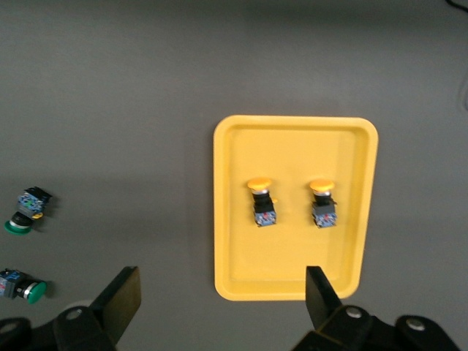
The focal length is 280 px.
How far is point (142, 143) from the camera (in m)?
0.48
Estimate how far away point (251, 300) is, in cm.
52.7
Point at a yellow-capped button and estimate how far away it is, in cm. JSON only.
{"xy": [320, 186], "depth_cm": 47.0}
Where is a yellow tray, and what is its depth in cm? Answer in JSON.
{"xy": [260, 262], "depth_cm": 53.3}
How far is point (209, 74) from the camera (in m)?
0.46
